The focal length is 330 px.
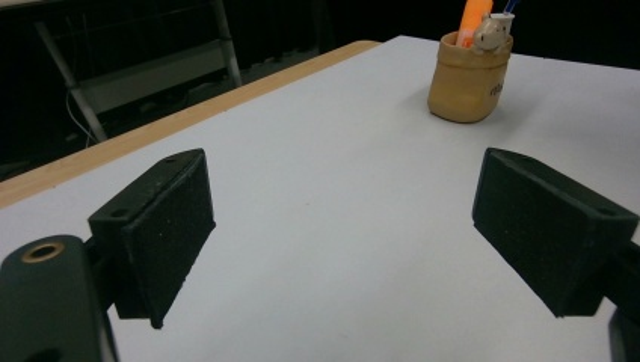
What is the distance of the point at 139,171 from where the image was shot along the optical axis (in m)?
0.332

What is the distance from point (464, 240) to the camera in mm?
232

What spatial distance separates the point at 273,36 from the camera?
2447 millimetres

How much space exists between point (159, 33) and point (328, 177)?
6.409 feet

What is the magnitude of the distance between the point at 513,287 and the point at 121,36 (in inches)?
81.15

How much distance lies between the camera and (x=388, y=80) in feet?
1.536

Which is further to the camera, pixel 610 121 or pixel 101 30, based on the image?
pixel 101 30

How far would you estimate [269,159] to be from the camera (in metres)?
0.333

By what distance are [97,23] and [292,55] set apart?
1.365 meters

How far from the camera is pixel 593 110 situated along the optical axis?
1.167 feet

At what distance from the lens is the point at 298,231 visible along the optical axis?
0.825 ft

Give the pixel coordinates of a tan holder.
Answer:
(470,79)

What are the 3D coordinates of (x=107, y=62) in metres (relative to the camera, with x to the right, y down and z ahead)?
(-1.107, -0.620, 1.693)

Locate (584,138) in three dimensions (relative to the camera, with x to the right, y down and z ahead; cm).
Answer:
(26.0, -4.3, 31.9)

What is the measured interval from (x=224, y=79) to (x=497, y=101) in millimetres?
2229

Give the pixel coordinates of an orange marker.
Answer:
(474, 17)

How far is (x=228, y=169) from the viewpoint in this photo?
0.324 meters

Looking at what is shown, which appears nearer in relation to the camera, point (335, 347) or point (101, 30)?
point (335, 347)
